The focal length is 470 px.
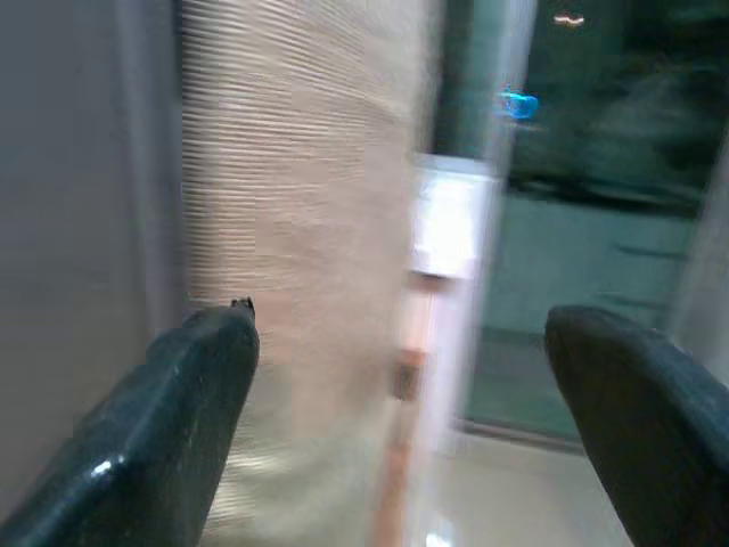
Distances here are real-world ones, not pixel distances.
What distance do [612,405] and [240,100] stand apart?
11.0 centimetres

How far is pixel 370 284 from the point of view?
24.1cm

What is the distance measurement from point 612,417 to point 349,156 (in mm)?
139

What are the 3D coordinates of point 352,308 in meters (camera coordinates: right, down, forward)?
(-0.008, 0.014, 0.216)

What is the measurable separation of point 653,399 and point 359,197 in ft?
0.505

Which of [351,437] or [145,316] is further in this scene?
[351,437]

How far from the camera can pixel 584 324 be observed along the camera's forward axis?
0.088 m

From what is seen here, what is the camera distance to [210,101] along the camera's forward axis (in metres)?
0.116

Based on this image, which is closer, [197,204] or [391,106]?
[197,204]

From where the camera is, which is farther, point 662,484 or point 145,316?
point 145,316

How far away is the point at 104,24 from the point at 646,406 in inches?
5.22

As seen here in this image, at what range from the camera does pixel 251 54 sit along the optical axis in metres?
0.122

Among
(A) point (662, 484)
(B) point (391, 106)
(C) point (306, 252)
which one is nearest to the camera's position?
(A) point (662, 484)

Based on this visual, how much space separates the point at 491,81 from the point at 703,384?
1.041 meters

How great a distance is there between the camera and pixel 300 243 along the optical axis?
0.157 meters

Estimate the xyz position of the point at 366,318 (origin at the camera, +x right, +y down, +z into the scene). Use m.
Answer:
(-0.002, 0.021, 0.242)

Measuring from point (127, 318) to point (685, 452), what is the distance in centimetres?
13.1

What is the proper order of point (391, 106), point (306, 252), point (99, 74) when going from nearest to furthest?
point (99, 74)
point (306, 252)
point (391, 106)

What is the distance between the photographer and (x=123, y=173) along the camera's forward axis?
0.380ft

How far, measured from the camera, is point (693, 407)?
61 mm

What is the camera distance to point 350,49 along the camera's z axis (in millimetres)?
170

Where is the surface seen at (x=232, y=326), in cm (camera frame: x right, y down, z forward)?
(-2.5, 0.9, 8.6)

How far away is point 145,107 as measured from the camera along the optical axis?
0.112 m
